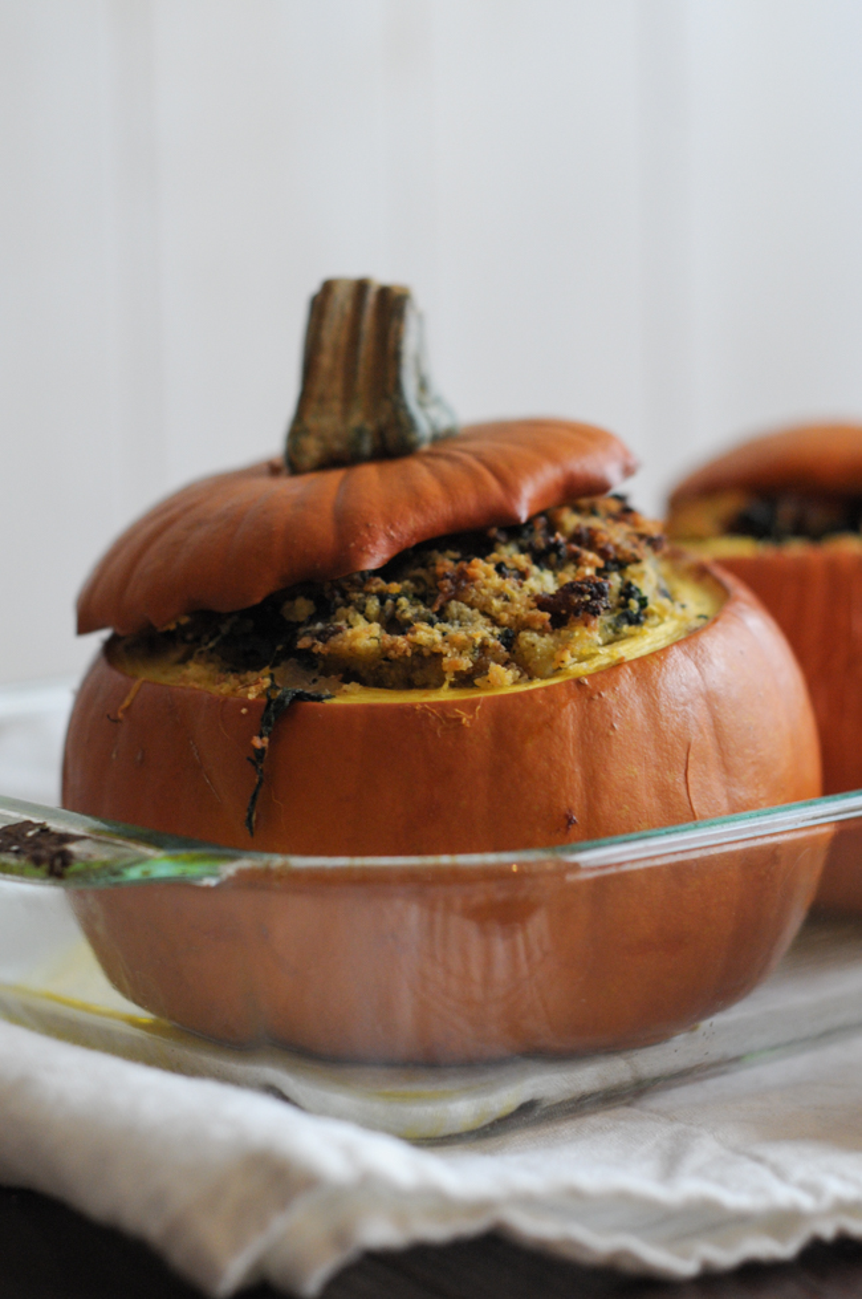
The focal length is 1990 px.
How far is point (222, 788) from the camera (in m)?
0.438
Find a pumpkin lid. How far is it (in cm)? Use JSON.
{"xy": [337, 495], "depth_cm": 45.1}
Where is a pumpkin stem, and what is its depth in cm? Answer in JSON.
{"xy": [364, 380], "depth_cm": 49.7}
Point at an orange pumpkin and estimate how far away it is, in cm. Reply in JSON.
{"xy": [435, 776], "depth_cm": 42.6}
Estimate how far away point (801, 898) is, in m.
0.441
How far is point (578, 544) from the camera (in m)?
0.476
